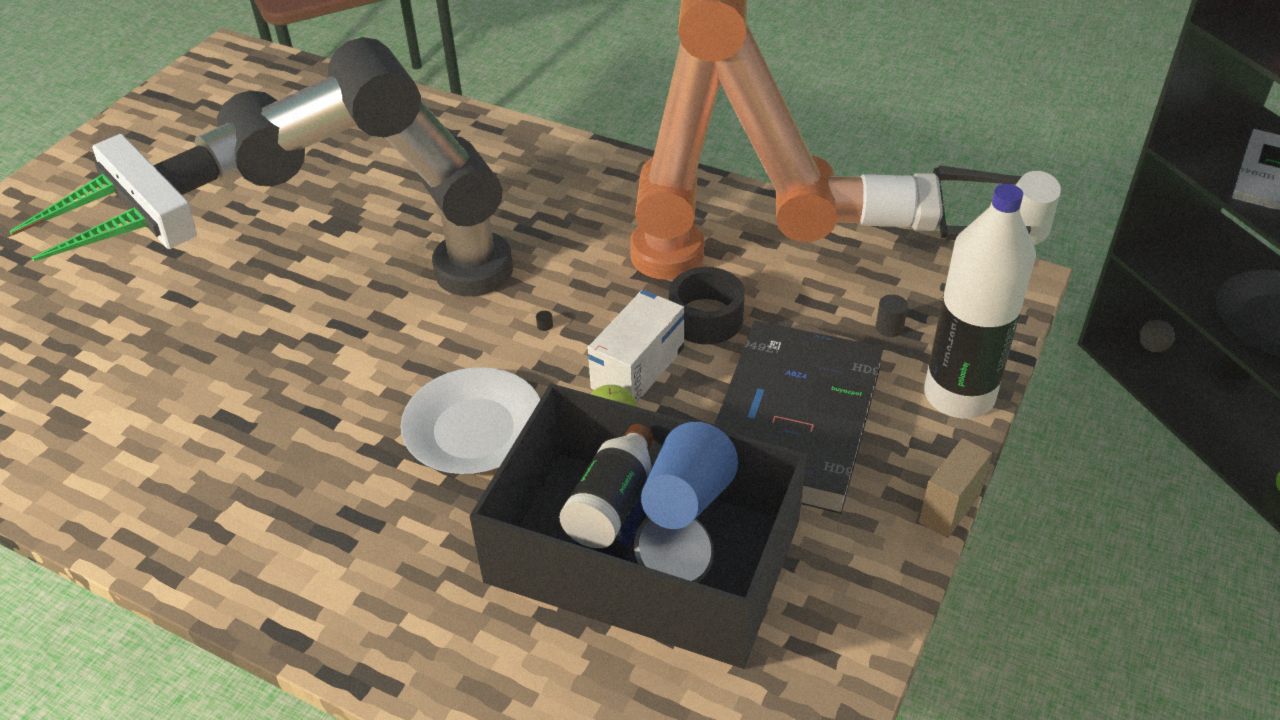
Q1. how much deeper in the frame is the cap at (544, 320) than the can at (673, 549)
(in m)
A1. 0.34 m

Q2. how much deeper in the frame is pixel (494, 152) than pixel (711, 102)
(in m)
A2. 0.40 m

Q3. how much deeper in the frame is pixel (636, 238) than the bottle at (980, 308)
(in m)
A3. 0.33 m

Q4. Depth reading at pixel (883, 312)? (in m)
A4. 1.54 m

Q5. From this vantage point, how far off is the box at (637, 344)? (in m)
A5. 1.45 m

Q6. What distance separates pixel (505, 243) from the camera? (in m)
A6. 1.66 m

Q7. How far is the can at (673, 549) to the bottle at (980, 308)? (in m)
A7. 0.44 m

Q8. Estimate the camera's range to pixel (793, 279). (in m)
A8. 1.64 m

